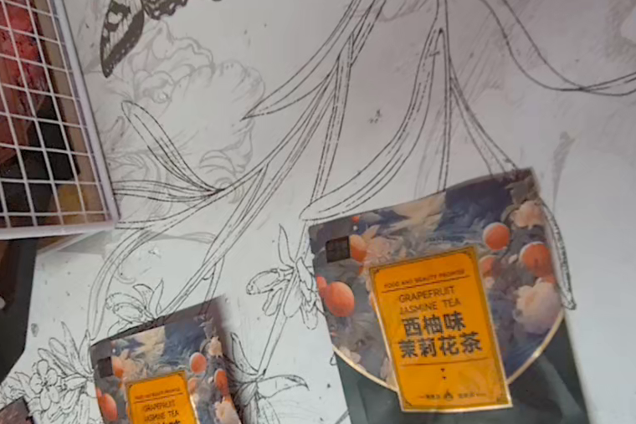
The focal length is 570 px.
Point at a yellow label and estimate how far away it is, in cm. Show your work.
Location: (431, 300)
Endpoints: (388, 349), (492, 324)
Size in the image = sqrt((492 - 388)^2 + (349 - 324)^2) = 107 px
Real size ≈ 3.6 cm
Depth = focal length * real size / size in the image = 570 * 3.6 / 107 = 19.2 cm
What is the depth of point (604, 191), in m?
0.175
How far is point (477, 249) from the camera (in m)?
0.189
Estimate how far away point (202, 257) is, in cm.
24.3
